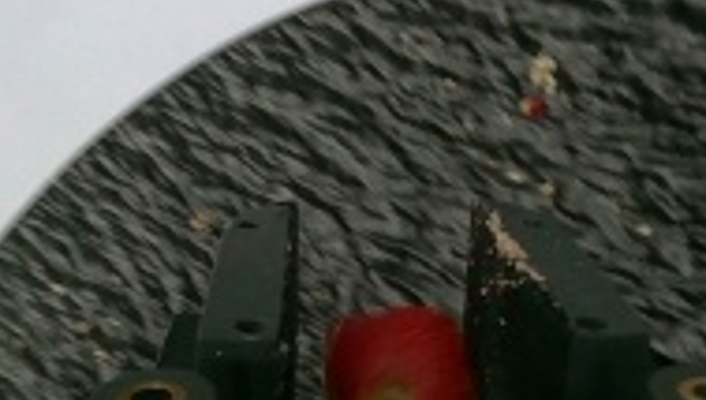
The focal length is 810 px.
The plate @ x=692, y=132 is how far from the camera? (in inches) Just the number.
4.6

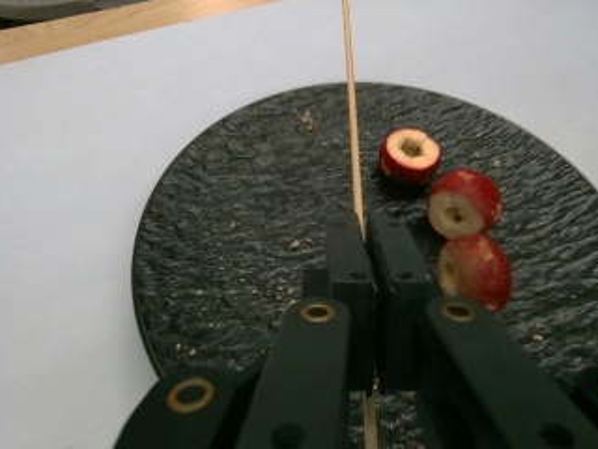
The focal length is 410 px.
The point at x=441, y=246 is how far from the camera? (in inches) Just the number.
7.1

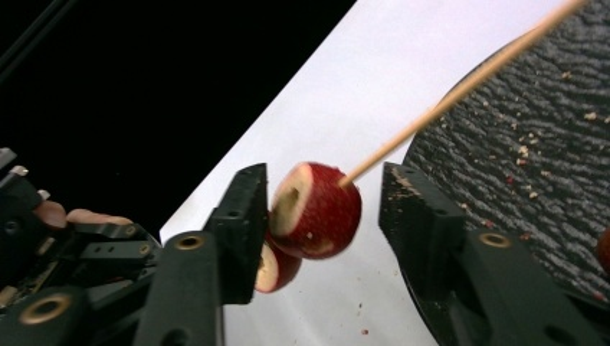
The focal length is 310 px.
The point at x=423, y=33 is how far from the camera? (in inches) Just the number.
11.9

